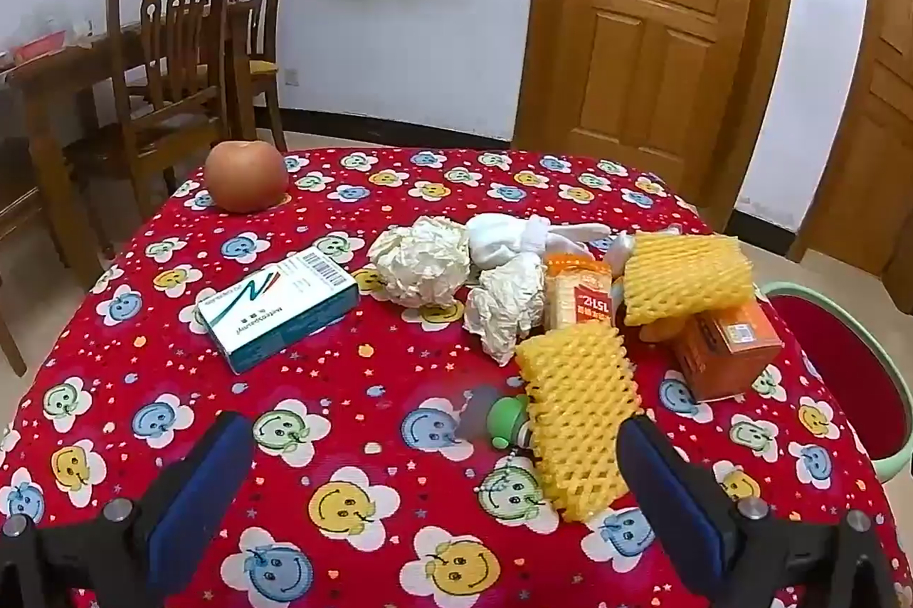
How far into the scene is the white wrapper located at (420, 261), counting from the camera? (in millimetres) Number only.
243
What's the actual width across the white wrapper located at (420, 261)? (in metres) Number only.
0.055
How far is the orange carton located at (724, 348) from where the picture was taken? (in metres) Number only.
0.192
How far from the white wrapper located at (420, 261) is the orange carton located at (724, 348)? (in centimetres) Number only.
17.4
